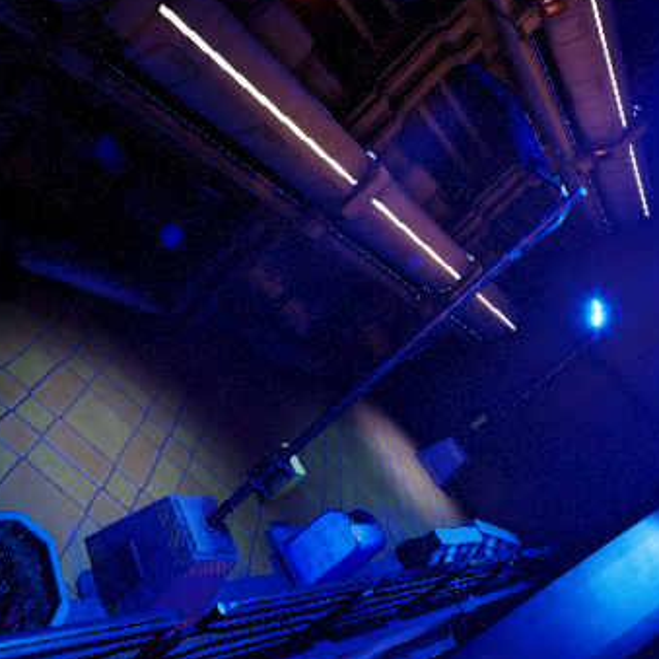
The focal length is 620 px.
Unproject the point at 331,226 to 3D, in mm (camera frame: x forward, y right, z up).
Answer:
(10469, 21, 1802)

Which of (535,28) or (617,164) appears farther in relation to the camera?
(617,164)

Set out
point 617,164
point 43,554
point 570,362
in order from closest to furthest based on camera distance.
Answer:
1. point 43,554
2. point 617,164
3. point 570,362

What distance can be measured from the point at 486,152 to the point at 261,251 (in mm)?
5558

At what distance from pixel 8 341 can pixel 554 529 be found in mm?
15409

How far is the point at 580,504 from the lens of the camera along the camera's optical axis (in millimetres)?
17799

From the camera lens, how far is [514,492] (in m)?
17.8

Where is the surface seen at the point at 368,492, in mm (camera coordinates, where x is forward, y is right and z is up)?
(13190, 764, -3212)

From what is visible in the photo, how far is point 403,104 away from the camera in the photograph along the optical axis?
10.2 metres

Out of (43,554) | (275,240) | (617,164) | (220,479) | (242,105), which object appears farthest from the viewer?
(617,164)

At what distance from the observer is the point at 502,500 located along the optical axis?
1790 cm

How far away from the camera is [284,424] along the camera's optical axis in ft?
40.3

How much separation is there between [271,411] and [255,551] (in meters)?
3.72

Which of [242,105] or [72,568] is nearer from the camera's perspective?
[72,568]

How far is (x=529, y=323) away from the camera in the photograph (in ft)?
59.3

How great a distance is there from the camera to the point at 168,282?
35.7 ft

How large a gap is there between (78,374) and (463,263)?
341 inches

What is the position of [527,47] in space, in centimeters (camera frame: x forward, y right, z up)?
(997, 331, 474)

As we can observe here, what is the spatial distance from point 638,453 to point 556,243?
5.95 metres

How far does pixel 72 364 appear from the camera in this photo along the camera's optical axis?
833 cm

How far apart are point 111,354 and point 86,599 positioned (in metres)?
3.90

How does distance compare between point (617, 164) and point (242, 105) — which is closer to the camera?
point (242, 105)

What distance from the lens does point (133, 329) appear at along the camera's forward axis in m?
10.2
